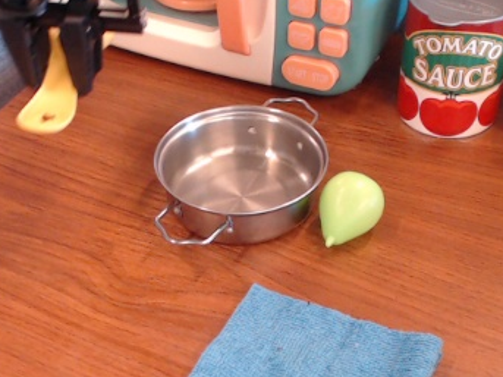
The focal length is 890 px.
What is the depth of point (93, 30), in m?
0.468
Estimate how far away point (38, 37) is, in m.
0.492
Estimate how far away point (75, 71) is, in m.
0.485
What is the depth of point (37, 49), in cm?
49.2
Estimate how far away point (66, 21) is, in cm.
46.2
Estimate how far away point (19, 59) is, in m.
0.485
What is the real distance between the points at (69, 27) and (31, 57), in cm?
3.6
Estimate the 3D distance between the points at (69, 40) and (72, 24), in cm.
1.1
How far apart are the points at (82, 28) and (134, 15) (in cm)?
2.7
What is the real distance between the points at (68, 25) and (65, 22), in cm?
0.2
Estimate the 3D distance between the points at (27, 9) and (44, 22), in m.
0.011
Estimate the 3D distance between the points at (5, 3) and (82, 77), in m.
0.054
